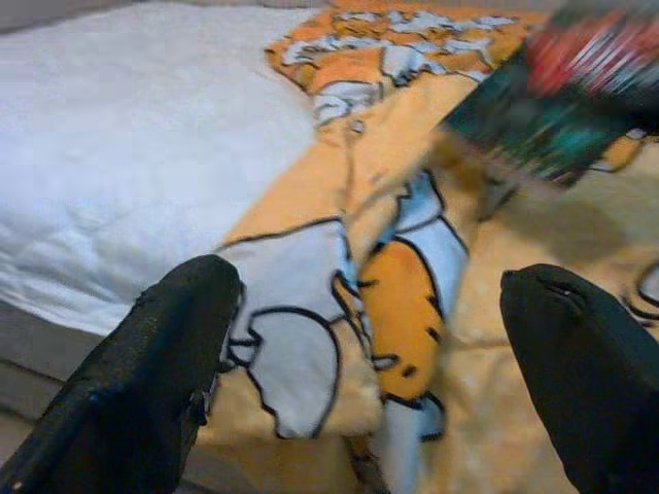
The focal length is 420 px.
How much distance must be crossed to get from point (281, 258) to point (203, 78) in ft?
1.95

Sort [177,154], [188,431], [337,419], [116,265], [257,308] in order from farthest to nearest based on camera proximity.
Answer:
[177,154], [116,265], [257,308], [337,419], [188,431]

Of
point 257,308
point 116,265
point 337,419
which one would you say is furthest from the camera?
point 116,265

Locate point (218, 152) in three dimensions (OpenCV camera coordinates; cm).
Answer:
(-16.0, -13.3, 57.5)

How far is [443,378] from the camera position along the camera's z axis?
340 millimetres

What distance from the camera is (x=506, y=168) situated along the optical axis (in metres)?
0.37

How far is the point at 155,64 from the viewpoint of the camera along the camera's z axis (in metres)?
0.89

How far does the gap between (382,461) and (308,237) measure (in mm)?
197

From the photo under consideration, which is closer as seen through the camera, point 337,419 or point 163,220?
point 337,419

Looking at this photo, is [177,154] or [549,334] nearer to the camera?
[549,334]

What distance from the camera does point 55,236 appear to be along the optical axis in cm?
49.4

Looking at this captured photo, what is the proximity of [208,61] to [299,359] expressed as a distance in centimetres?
77.8

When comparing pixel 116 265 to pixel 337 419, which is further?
pixel 116 265

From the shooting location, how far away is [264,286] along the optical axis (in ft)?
1.21

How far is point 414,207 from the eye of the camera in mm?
401

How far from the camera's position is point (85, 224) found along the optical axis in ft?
1.62

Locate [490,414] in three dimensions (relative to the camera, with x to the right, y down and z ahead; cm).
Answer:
(12.4, 13.1, 33.2)

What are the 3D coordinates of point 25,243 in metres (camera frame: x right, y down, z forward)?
(-0.374, -0.008, 0.501)

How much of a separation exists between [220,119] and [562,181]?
20.07 inches

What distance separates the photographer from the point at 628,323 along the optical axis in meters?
0.07

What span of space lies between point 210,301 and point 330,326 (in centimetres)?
25.8

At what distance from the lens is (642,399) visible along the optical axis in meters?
0.06

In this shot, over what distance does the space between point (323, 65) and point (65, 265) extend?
0.48m
